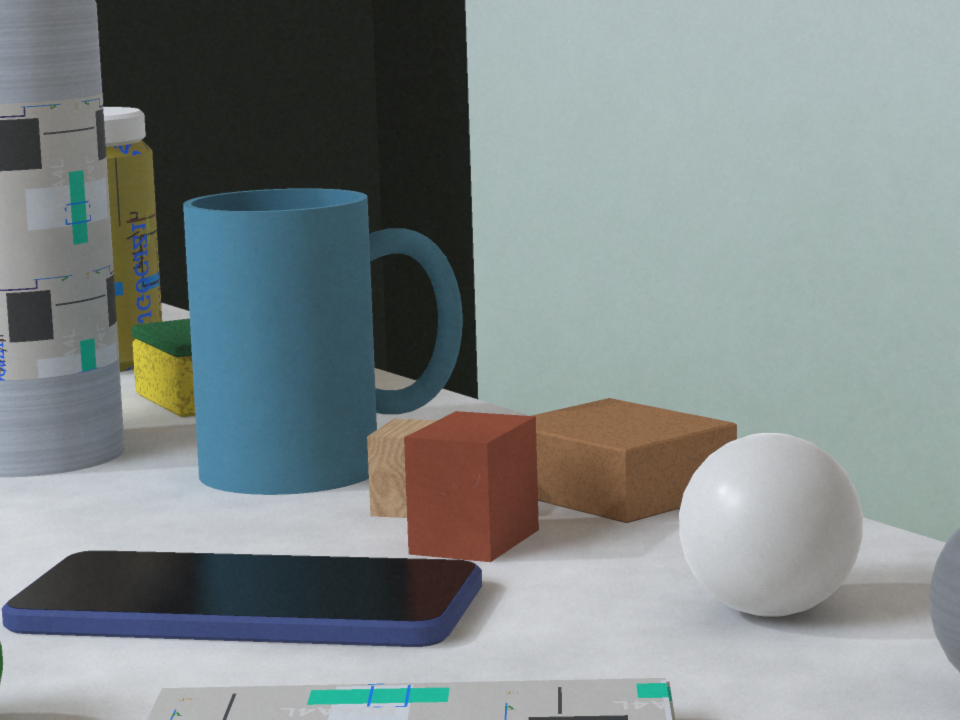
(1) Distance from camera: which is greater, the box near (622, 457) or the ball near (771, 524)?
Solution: the box
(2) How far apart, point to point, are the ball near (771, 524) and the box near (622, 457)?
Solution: 5.6 inches
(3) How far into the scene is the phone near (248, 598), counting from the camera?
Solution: 28.2 inches
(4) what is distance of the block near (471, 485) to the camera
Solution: 30.4 inches
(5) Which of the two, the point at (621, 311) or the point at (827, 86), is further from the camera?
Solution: the point at (621, 311)
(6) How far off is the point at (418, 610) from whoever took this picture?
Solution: 27.5 inches
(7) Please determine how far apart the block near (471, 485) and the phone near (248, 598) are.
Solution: 3.8 inches
